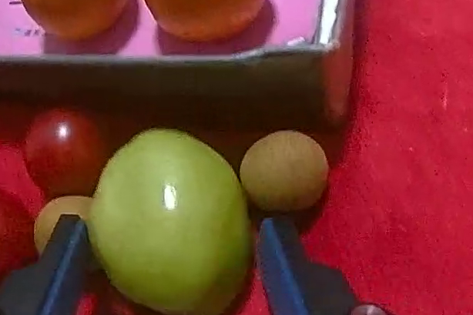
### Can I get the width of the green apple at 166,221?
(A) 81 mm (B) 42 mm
B

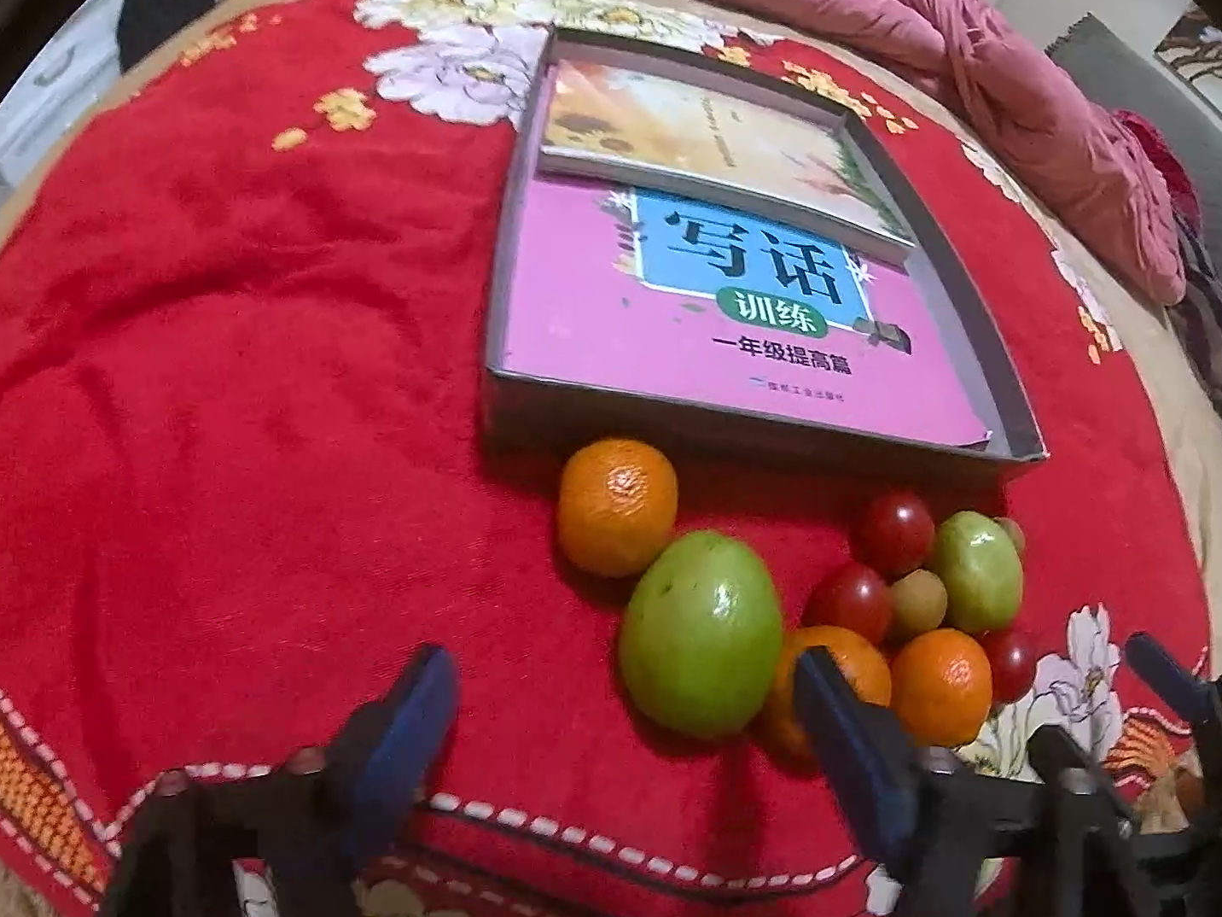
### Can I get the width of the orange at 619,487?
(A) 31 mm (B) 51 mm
A

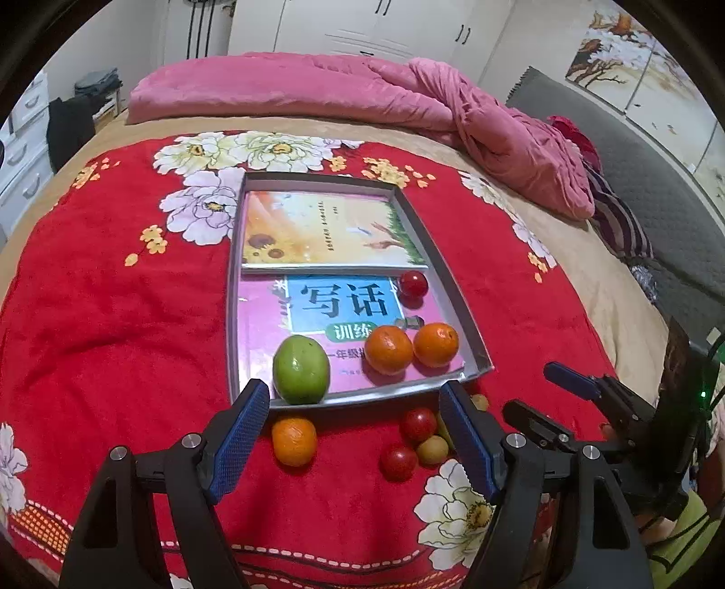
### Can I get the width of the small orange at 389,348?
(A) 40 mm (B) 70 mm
A

